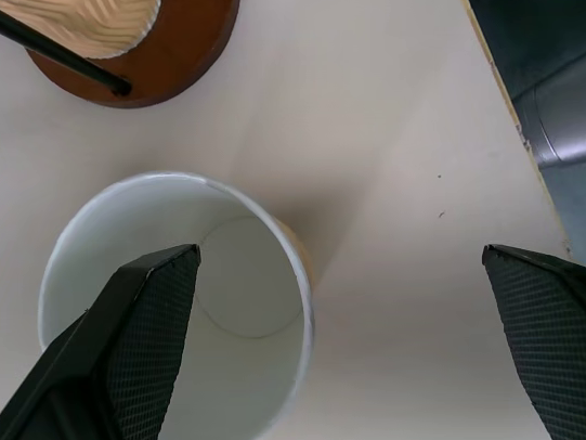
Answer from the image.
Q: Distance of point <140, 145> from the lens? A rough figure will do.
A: 0.20 m
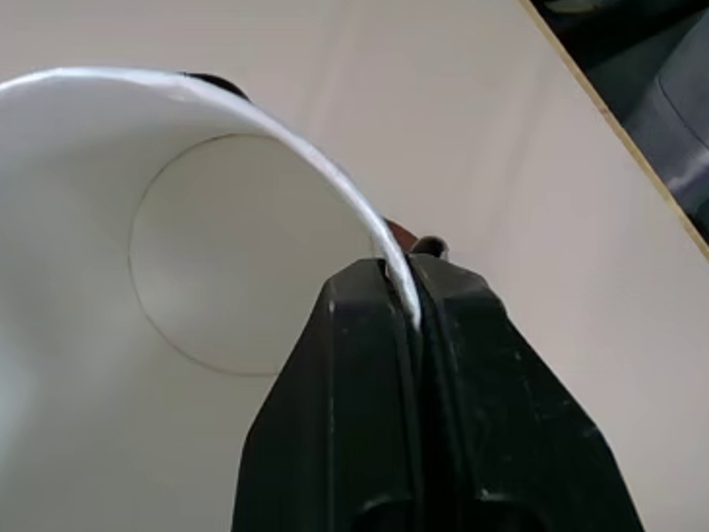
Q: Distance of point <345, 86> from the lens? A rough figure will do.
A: 0.30 m
